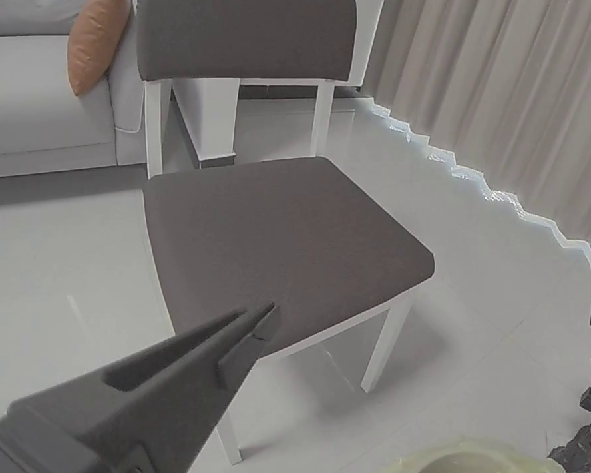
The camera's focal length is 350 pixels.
**Using depth, how far is the surface at x=428, y=142 from the surface at x=361, y=4?
Options: 0.98 m | 0.55 m | 0.31 m**
0.98 m

**Does the camera see the surface at x=428, y=142 at a greater distance than the surface at x=578, y=163?
Options: Yes | No**
Yes

**Camera-to-surface at x=333, y=75 range?
Options: 0.10 m | 0.62 m | 0.34 m | 0.18 m**
0.62 m

